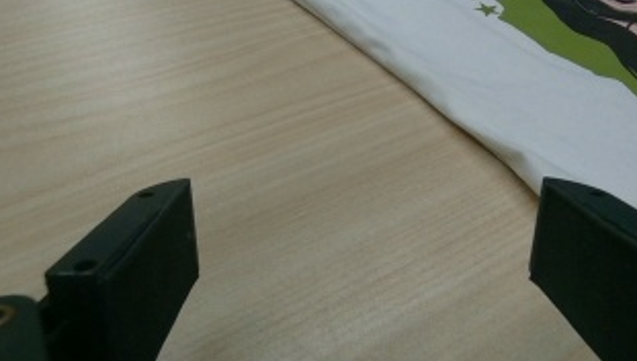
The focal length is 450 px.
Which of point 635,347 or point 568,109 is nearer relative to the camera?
point 635,347

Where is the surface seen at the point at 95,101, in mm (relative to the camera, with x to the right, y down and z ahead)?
(-87, -31, 174)

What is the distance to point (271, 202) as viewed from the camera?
146 millimetres

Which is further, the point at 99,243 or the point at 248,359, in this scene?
the point at 248,359

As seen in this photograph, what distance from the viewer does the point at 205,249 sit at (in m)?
0.13

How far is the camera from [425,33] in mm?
211

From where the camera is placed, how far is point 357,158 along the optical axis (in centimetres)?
16.0

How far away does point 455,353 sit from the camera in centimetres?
11.6

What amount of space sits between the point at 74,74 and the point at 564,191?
0.602 ft

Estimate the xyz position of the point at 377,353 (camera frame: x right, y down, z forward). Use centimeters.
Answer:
(1.5, 4.5, 11.6)

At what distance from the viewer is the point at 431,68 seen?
0.19 metres

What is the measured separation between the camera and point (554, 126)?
17.2 cm

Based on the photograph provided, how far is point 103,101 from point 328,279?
114 millimetres

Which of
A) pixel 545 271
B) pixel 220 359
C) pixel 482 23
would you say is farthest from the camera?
pixel 482 23

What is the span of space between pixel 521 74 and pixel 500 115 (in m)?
0.03

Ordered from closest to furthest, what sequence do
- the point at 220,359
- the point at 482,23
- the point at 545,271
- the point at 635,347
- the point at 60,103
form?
the point at 635,347, the point at 545,271, the point at 220,359, the point at 60,103, the point at 482,23

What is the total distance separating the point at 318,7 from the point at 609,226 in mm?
179

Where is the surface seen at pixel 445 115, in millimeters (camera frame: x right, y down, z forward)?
(51, -26, 176)

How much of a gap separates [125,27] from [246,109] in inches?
3.25

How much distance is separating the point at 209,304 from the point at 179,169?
0.170 feet

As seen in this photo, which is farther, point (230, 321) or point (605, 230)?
point (230, 321)

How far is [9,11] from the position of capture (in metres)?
0.21

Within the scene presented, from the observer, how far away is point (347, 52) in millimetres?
203
